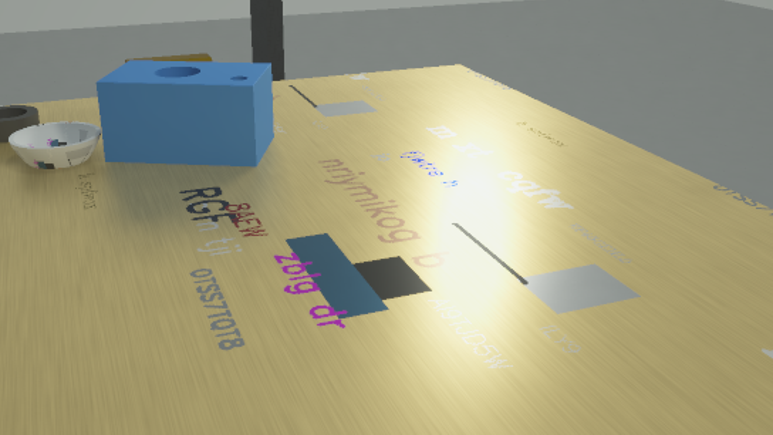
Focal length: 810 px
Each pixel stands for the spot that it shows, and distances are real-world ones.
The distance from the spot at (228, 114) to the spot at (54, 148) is 13.3 cm.
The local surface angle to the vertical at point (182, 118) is 0°.
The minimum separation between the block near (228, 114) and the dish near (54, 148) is 0.5 cm.
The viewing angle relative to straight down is 66°.
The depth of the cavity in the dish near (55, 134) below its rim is 1.8 cm.
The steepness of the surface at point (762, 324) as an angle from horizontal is 0°.
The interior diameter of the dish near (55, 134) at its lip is 6.3 cm.
